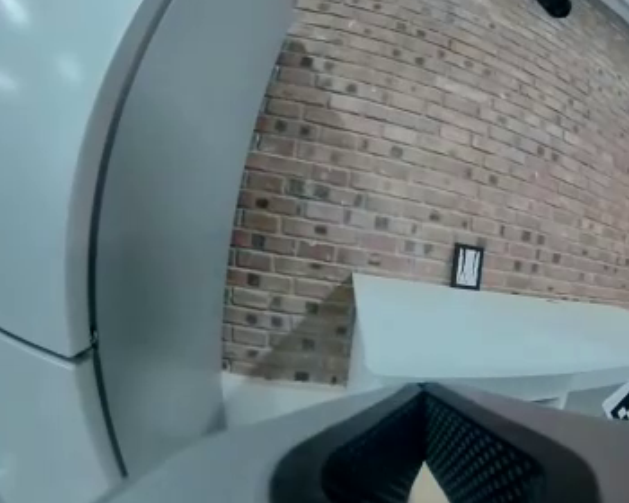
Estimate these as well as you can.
Operator: Give the pixel coordinates of the brick wall. Answer 'NOT_FOUND' if you can't see it.
Robot: (426,105)
Operator: distance camera point (396,79)
Robot: 79.3 cm
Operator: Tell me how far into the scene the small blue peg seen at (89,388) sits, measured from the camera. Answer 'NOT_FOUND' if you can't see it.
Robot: NOT_FOUND
